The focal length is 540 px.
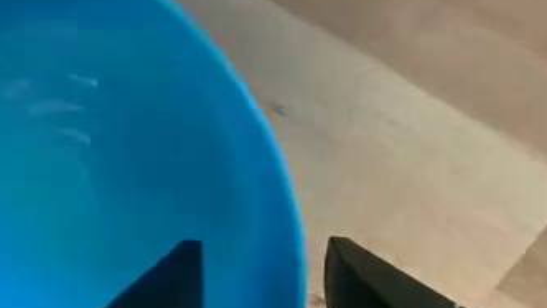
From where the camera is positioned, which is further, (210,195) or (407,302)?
(210,195)

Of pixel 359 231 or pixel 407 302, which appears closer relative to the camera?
pixel 407 302

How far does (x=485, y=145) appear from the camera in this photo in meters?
0.131

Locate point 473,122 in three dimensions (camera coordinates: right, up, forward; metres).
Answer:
(0.046, 0.007, 0.130)

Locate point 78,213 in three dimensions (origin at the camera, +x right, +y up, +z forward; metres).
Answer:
(-0.052, -0.016, 0.136)

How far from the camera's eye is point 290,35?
12.7 centimetres

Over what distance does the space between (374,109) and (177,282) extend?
0.230 ft

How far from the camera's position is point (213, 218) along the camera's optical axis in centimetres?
13.2

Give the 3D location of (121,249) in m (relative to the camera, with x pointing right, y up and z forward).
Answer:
(-0.041, -0.025, 0.138)

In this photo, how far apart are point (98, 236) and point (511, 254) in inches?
4.15

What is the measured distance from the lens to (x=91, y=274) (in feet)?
0.460

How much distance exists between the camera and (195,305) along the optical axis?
83mm

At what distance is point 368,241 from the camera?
0.456 feet

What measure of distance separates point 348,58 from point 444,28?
2.2 cm

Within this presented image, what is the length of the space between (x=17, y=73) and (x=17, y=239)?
4.5cm

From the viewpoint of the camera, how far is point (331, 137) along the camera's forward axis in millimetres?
133

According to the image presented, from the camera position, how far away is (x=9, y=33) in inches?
4.60

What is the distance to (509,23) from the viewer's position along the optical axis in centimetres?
12.4

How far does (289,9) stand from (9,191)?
85mm

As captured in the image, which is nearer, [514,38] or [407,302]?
[407,302]

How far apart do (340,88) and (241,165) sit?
30 millimetres
